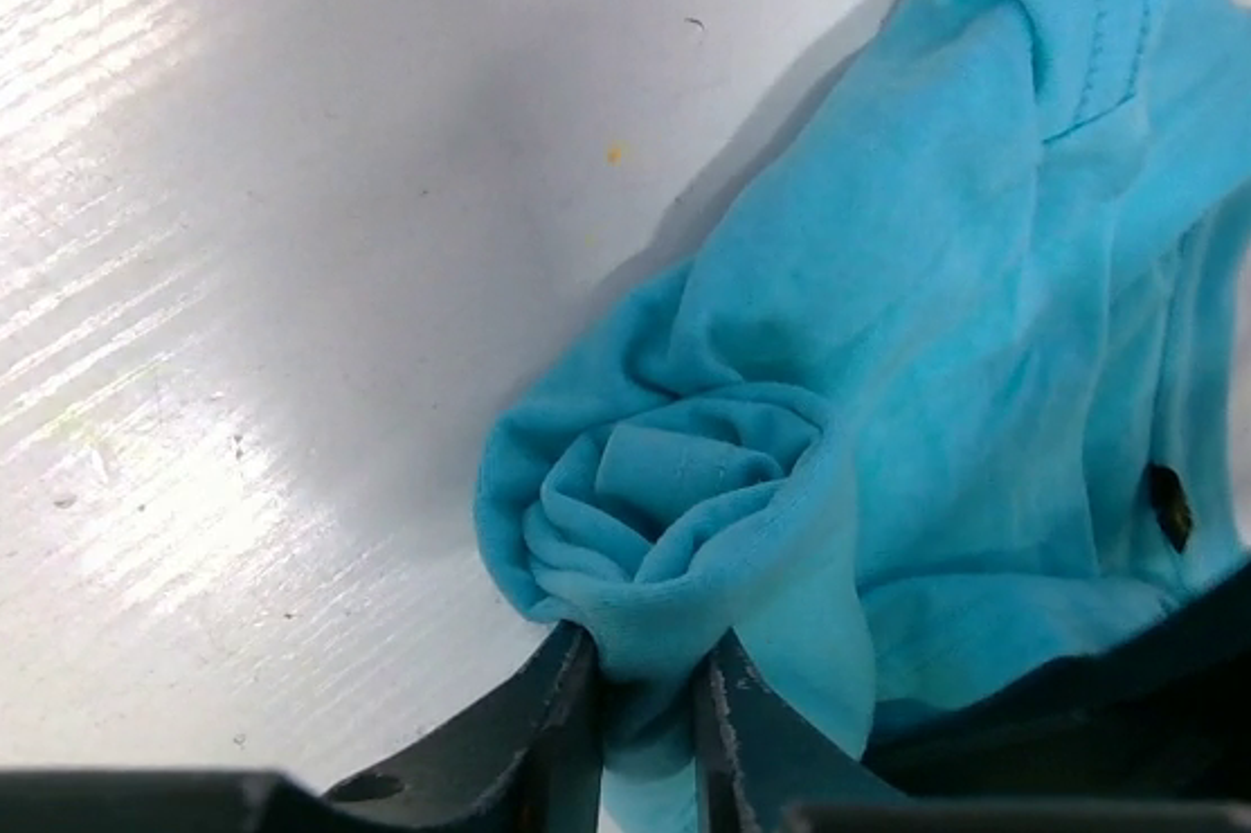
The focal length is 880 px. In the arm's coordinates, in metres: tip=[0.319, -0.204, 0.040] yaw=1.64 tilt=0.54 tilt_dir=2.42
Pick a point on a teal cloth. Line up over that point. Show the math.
Teal cloth: pixel (775, 392)
Where the gripper would land: (654, 628)
Offset right in the image ≈ 0.027 m
Offset up in the image ≈ 0.033 m
Image right, in the arm's axes = (cos(yaw), sin(yaw)) = (cos(1.64), sin(1.64)) = (-0.069, 0.998)
Image up, in the arm's axes = (-sin(yaw), cos(yaw)) = (-0.998, -0.069)
Move = offset right · image right + offset up · image up = 0.027 · (-0.069, 0.998) + 0.033 · (-0.998, -0.069) = (-0.035, 0.025) m
Goal = tip + move = (0.319, -0.204) + (-0.035, 0.025) = (0.284, -0.179) m
Length of the move = √((-0.035)² + 0.025²) = 0.043 m
Lined up to begin with (within 0.02 m)? 0.043 ≥ 0.02, so no
